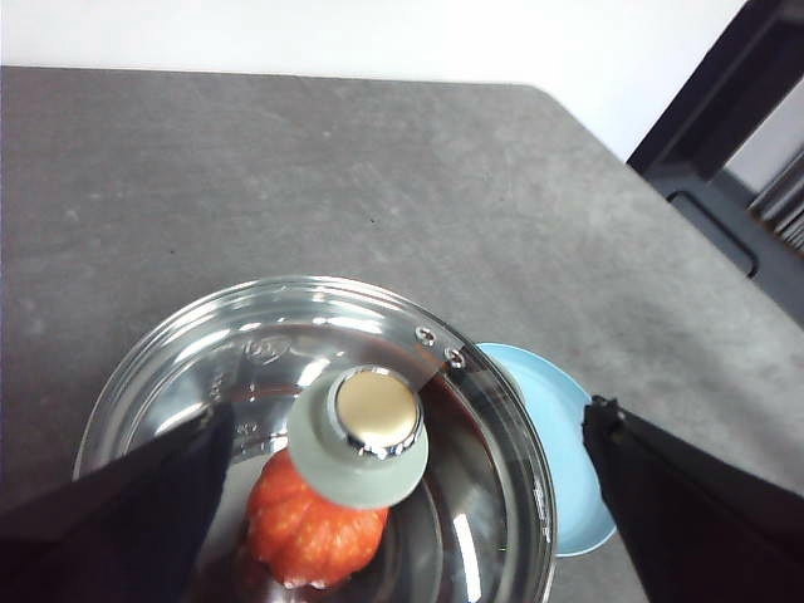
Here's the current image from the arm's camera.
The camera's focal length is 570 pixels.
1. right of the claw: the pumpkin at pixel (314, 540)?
no
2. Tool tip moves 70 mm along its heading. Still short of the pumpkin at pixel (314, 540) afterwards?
yes
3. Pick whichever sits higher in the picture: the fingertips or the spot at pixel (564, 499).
the fingertips
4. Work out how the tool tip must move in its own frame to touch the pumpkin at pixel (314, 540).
left: 49 mm; down: 143 mm; forward: 115 mm
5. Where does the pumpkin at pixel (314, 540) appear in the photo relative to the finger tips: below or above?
below
